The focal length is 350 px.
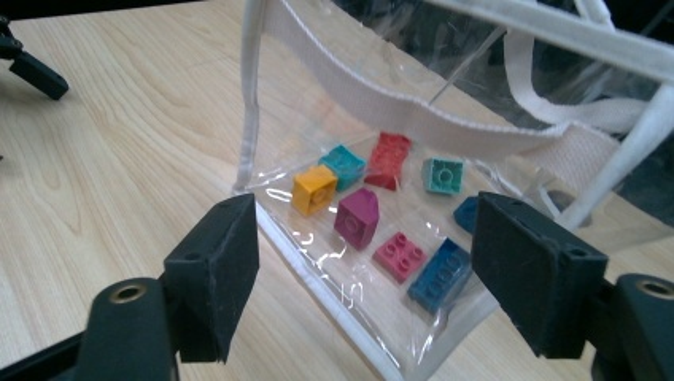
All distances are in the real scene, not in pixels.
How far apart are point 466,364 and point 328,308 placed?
104 millimetres

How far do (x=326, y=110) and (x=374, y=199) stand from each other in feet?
0.532

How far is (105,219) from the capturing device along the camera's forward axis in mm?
256

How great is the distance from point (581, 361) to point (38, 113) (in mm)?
498

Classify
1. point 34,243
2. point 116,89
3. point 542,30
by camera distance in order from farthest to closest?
point 116,89
point 34,243
point 542,30

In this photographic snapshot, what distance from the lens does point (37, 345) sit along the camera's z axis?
7.77 inches

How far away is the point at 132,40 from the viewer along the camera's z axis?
413 millimetres

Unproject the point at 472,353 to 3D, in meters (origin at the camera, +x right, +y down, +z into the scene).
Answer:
(0.098, 0.117, 0.246)

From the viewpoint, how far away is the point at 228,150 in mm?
327

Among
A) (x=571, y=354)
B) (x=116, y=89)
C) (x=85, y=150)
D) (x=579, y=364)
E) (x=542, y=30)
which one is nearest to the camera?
(x=571, y=354)

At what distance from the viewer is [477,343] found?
0.251 metres

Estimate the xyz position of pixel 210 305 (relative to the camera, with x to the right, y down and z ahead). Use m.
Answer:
(-0.024, 0.022, 0.066)

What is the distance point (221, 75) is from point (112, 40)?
0.452 ft

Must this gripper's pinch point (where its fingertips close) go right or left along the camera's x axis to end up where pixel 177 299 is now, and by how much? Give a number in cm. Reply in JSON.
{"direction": "left", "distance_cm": 3.9}

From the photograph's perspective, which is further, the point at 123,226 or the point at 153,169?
the point at 153,169

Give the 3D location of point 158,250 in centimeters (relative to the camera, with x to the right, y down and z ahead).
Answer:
(-12.9, 4.3, 24.9)

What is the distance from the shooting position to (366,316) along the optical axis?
0.810 feet

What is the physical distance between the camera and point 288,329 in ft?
0.758

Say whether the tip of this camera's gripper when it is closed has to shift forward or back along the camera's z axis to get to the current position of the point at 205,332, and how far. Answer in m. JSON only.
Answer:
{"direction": "back", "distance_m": 0.045}

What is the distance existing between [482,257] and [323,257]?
188 millimetres

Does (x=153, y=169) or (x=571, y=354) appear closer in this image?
(x=571, y=354)

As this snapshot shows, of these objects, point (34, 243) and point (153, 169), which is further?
point (153, 169)

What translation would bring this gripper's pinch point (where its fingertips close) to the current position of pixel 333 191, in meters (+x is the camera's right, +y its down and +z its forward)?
(-0.012, -0.006, 0.185)

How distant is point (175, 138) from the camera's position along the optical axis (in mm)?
323

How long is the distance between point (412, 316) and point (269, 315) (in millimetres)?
104

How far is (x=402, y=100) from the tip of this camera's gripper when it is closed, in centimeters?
6.0

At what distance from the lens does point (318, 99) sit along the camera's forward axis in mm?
411
